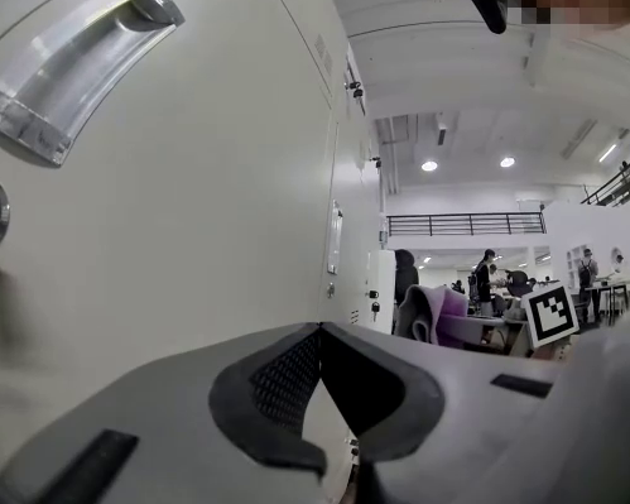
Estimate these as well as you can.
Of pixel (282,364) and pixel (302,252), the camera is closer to pixel (282,364).
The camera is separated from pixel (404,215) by 5.944 m.
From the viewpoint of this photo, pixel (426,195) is 5.708 m away.
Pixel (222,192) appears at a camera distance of 0.101 m.
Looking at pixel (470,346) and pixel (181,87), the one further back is pixel (470,346).
